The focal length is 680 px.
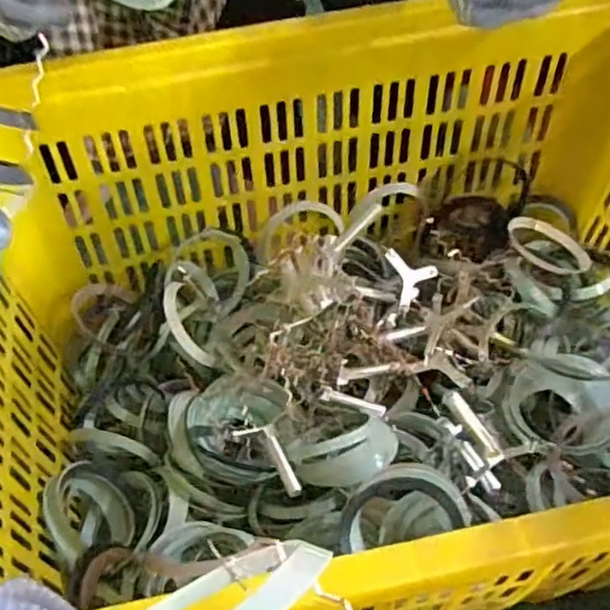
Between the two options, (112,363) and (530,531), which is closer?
(530,531)

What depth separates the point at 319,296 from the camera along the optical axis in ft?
2.58

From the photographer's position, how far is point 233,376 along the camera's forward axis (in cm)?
80.4

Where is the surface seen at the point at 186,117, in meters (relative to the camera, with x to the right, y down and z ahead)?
(-0.131, -0.199, 0.775)

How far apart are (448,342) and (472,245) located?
0.23m

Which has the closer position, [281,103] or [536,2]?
[536,2]

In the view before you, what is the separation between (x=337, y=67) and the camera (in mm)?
783

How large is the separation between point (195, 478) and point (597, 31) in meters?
0.67

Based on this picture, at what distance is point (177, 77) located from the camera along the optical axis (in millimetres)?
745

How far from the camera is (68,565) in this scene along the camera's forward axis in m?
0.66

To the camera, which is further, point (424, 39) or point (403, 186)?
point (403, 186)

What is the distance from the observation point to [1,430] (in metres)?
0.64

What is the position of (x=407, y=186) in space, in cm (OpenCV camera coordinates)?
(13.3, -14.7, 92.7)

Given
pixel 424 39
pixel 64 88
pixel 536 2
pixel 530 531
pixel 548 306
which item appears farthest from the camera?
pixel 548 306

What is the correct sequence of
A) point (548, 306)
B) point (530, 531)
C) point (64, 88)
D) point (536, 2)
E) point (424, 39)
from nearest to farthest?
point (530, 531), point (536, 2), point (64, 88), point (424, 39), point (548, 306)

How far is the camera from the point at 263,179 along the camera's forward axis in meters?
0.86

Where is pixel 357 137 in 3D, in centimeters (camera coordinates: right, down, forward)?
(6.1, -19.4, 85.4)

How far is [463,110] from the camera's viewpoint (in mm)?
861

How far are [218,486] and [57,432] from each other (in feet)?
0.69

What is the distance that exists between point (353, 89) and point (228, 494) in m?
0.48

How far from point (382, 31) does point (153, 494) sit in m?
0.56

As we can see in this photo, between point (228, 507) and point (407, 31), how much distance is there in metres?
0.55

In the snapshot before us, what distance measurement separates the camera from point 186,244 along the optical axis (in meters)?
0.89
